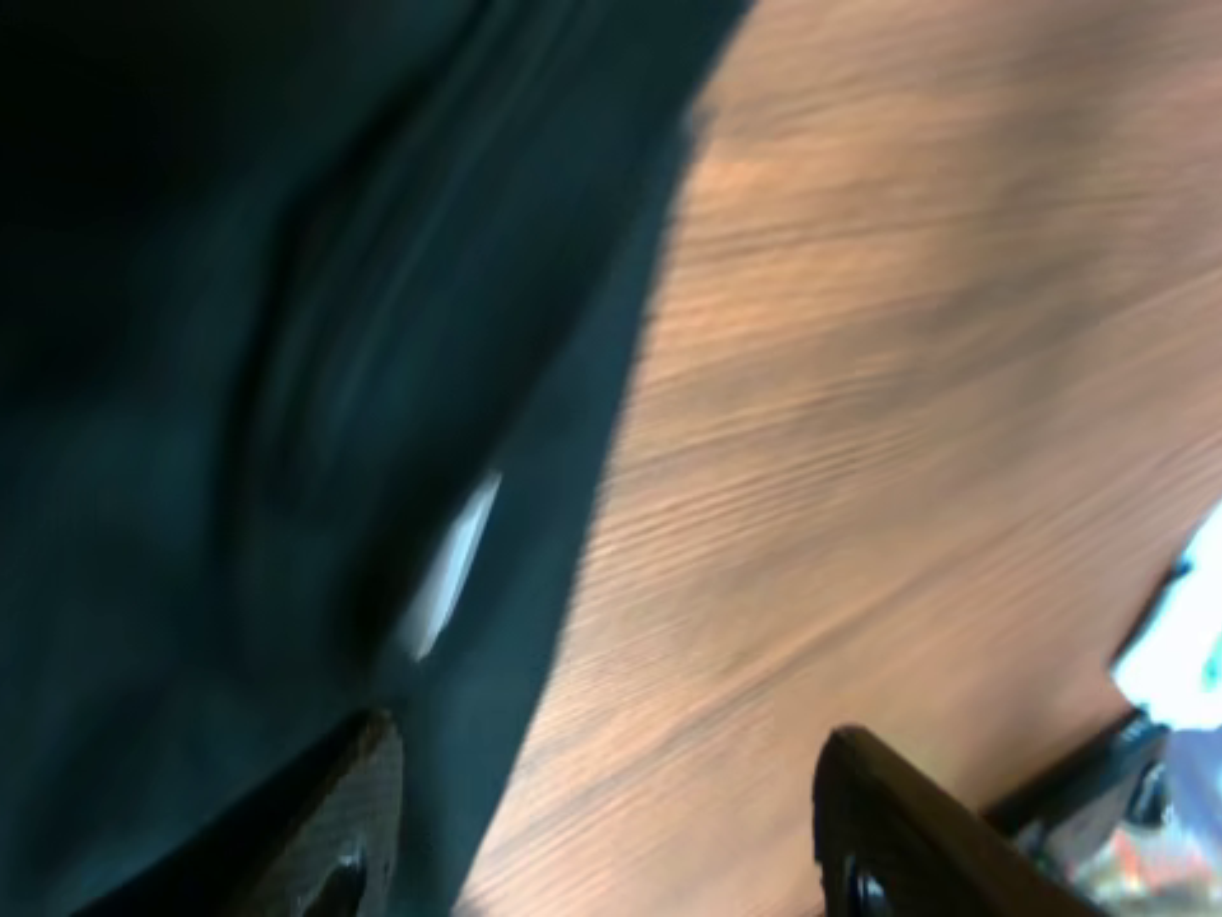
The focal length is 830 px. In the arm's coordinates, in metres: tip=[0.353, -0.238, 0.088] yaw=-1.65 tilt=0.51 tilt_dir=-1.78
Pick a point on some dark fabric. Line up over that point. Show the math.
Dark fabric: at (222, 291)
Where the gripper would land: (381, 418)
Offset right in the image ≈ -0.024 m
Offset up in the image ≈ 0.030 m
Image right, in the arm's axes = (cos(yaw), sin(yaw)) = (cos(-1.65), sin(-1.65)) = (-0.079, -0.997)
Image up, in the arm's axes = (-sin(yaw), cos(yaw)) = (0.997, -0.079)
Move = offset right · image right + offset up · image up = -0.024 · (-0.079, -0.997) + 0.030 · (0.997, -0.079) = (0.032, 0.022) m
Goal = tip + move = (0.353, -0.238) + (0.032, 0.022) = (0.385, -0.216) m
Distance to move = √(0.032² + 0.022²) = 0.039 m
Already lined up (within 0.02 m)? 0.039 ≥ 0.02, so no
